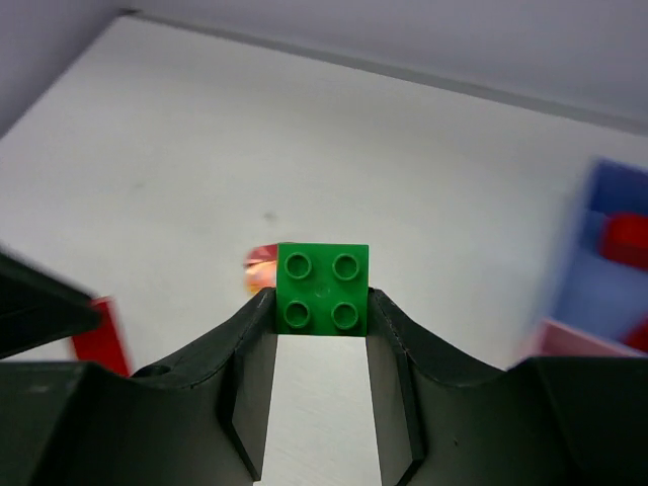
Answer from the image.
If a box is put right beside the red lego at (x=624, y=245) on its right-hand side in the picture, is it horizontally closer to the green studded plastic brick at (x=322, y=278) than the red lego at (x=624, y=245) is? no
Project the centers of the red lego at (x=624, y=245) and the green studded plastic brick at (x=322, y=278) onto the image's horizontal axis. Which end of the resulting interval, right or left, comes from the red lego at (x=624, y=245)? right
Adding atmospheric haze in post, where far objects fade toward gray, which of the green studded plastic brick at (x=322, y=278) or the red lego at (x=624, y=245) would keep more of its original color? the green studded plastic brick
